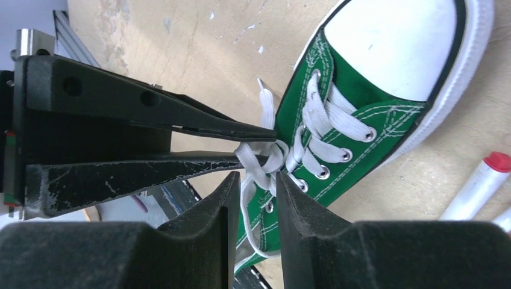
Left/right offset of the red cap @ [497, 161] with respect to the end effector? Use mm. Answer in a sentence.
Relative to the jaws, the side-to-side position of the red cap @ [497, 161] is 126 mm to the right.

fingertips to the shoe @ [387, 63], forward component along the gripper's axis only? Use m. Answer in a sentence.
Moving straight along its axis, the tool tip reaches the level of the shoe @ [387, 63] after 0.030 m.

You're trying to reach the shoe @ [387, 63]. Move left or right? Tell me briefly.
Measured against the claw, the shoe @ [387, 63] lies right.

